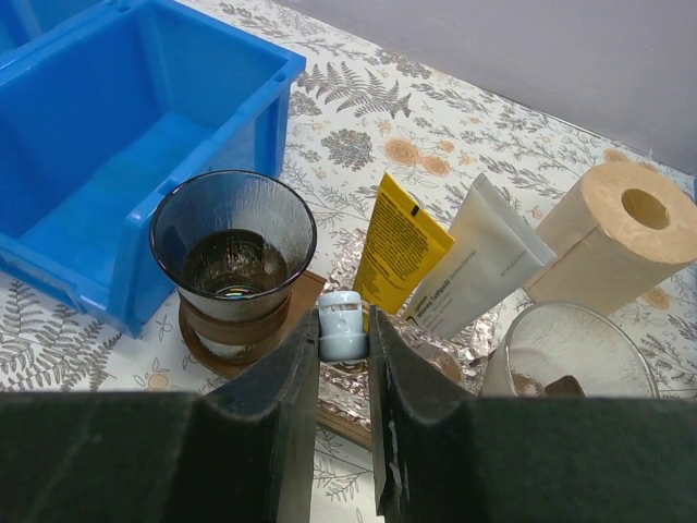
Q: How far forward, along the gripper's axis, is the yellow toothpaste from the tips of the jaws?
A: ~2.3 inches
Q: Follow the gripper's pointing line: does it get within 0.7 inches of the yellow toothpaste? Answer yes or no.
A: no
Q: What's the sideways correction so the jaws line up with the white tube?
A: right by 2.7 inches
